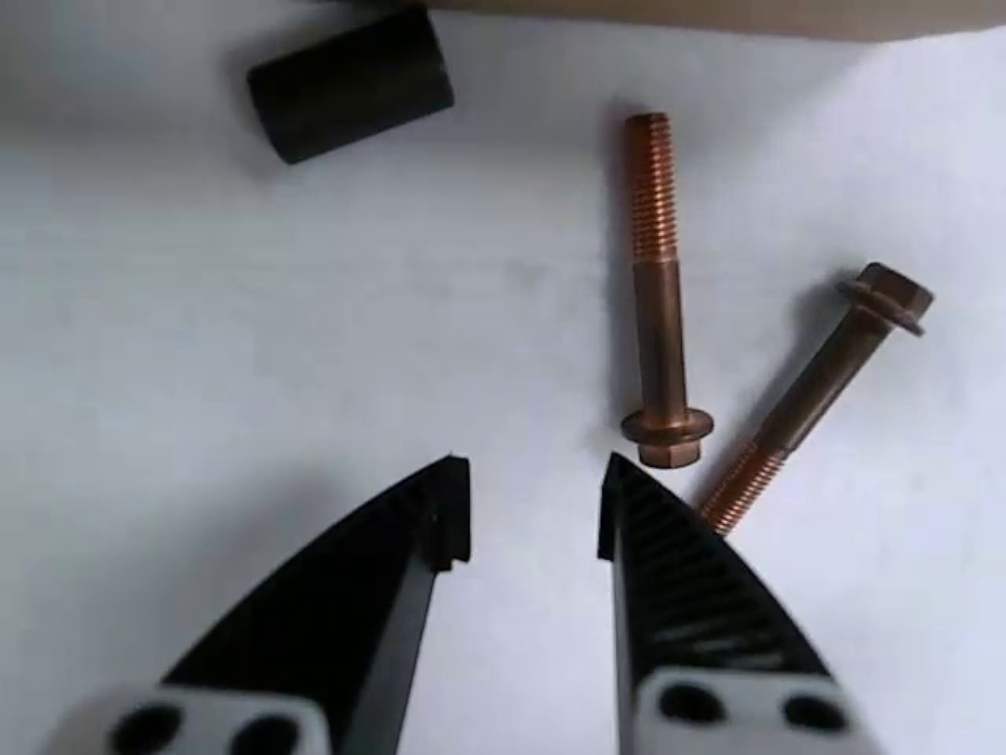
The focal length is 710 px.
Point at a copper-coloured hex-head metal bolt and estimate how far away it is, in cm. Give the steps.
Location: (668, 431)
Edge pixels: (667, 117), (667, 467)
Apparent size = 467 - 117 = 350 px
Physical size ≈ 7.7 cm
Depth = focal length * physical size / apparent size = 710 * 7.7 / 350 = 15.6 cm
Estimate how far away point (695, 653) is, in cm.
8.3
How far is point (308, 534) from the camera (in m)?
0.173
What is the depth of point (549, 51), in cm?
14.8
